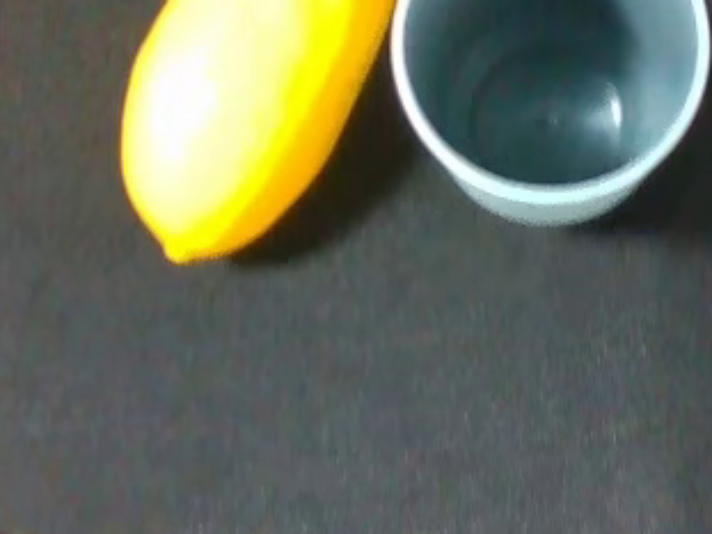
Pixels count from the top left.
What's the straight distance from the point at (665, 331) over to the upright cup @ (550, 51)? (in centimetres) 9.1 cm.
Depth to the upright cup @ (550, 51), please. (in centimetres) 41.9 cm.
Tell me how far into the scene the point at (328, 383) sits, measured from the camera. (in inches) 16.7 in.
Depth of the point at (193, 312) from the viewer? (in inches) 16.9 in.
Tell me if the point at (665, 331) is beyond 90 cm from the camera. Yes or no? No.
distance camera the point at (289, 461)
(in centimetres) 42.3 cm.
